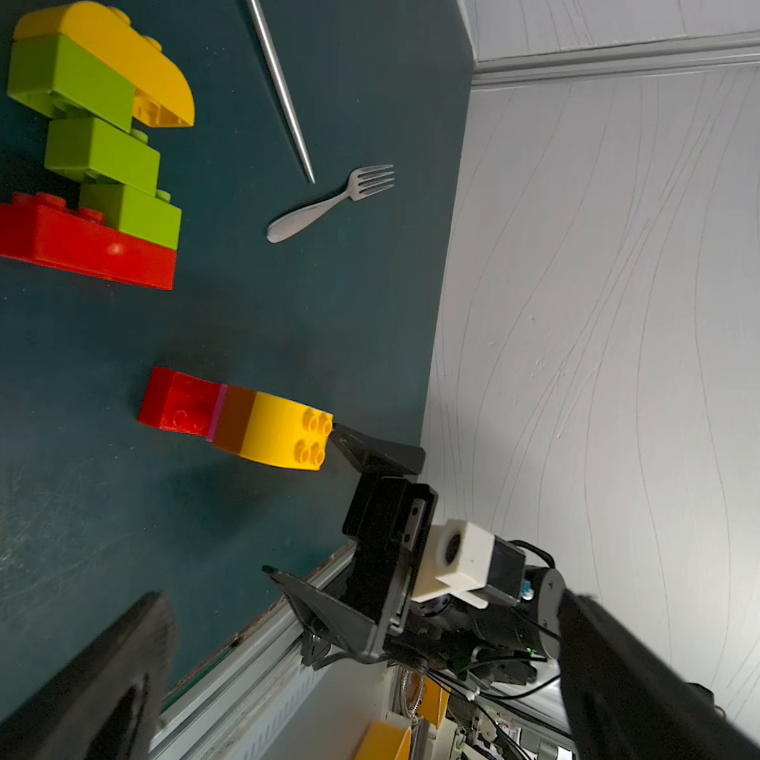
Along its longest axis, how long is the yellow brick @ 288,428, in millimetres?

47

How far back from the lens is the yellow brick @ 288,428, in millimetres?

231

